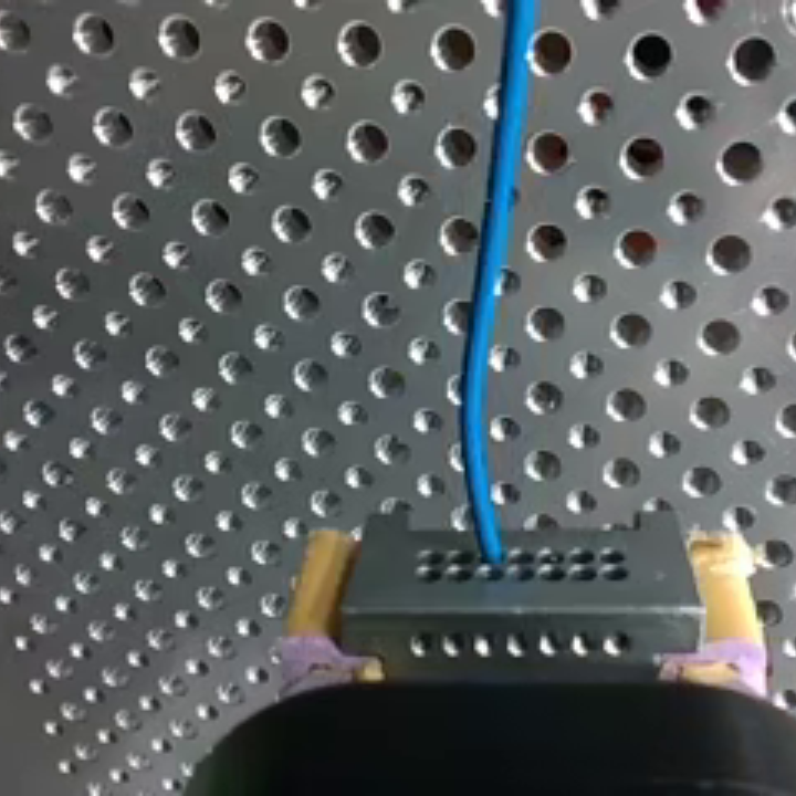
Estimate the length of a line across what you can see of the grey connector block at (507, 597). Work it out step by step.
Actual size ≈ 3.8 cm
Endpoints: (346, 597), (698, 597)
Apparent size = 698 − 346 = 352 px
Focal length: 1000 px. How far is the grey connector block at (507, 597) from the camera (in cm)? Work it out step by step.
Depth = focal length × actual size / apparent size = 1000 × 3.8 / 352 = 10.8 cm
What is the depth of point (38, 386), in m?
0.272
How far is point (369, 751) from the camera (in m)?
0.076
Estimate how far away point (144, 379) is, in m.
0.265
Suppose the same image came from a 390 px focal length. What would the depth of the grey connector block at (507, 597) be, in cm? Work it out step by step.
Depth = focal length × actual size / apparent size = 390 × 3.8 / 352 = 4.2 cm
